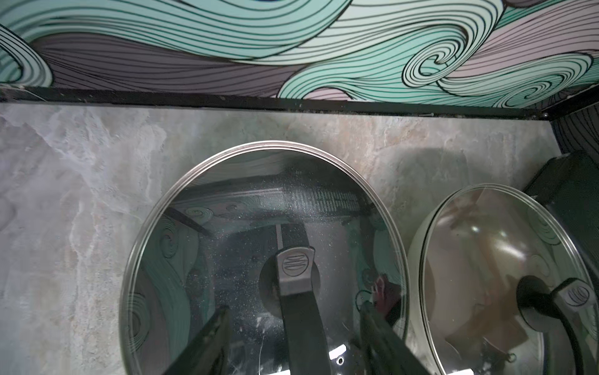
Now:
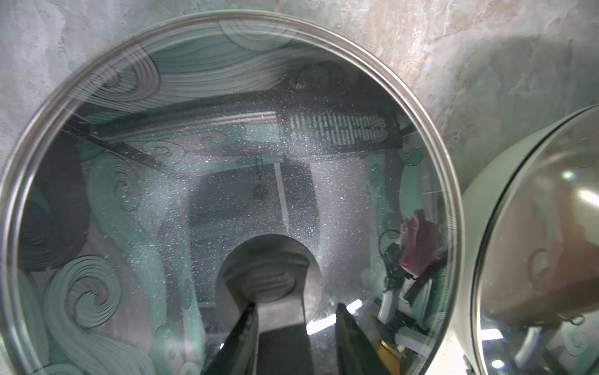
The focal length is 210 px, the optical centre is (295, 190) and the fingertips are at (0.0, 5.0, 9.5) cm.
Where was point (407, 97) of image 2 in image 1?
[360, 180]
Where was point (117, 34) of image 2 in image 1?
[193, 143]
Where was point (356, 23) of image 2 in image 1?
[332, 139]
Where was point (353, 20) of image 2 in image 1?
[331, 138]
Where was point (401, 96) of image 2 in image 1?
[359, 181]
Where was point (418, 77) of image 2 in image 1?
[372, 169]
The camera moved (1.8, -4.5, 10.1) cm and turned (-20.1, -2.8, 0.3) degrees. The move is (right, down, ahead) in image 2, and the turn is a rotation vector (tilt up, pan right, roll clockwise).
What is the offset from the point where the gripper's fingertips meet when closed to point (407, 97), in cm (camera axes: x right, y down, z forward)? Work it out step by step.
In image 1: (360, 180)
Lens distortion: small
With the camera's turn undone = (360, 180) rotated by (20.1, 2.8, -0.3) degrees = (377, 100)
Disparity in x = 377 - 407 = -30 px
Pixels from centre = 377 - 295 = 82 px
Depth = (focal length × move right - pixels from centre × move ahead) / disparity = (210 × 1.8 - 82 × 10.1) / (-30) = (378 - 828.2) / (-30) = -450.2 / (-30) = 15.0 cm
Right of the camera ≈ 8.0 cm
Down from the camera ≈ -6.2 cm
From the fingertips = (right, down, depth) - fingertips = (8.0, -6.2, 15.0) - (0.0, 5.0, 9.5) = (8.0, -11.2, 5.5) cm
Between the fingers? no
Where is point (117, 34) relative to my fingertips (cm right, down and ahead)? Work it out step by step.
In image 1: (193, 143)
Lens distortion: small
With the camera's turn undone = (193, 143) rotated by (20.1, 2.8, -0.3) degrees = (190, 58)
Disparity in x = 190 - 117 = 73 px
Pixels from centre = 190 - 295 = -105 px
Depth = (focal length × move right - pixels from centre × move ahead) / disparity = (210 × 1.8 - (-105) × 10.1) / 73 = (378 - (-1060.5)) / 73 = 1438.5 / 73 = 19.7 cm
Right of the camera ≈ -16.8 cm
Down from the camera ≈ -13.8 cm
From the fingertips = (right, down, depth) - fingertips = (-16.8, -13.8, 19.7) - (0.0, 5.0, 9.5) = (-16.8, -18.8, 10.2) cm
Between the fingers? no
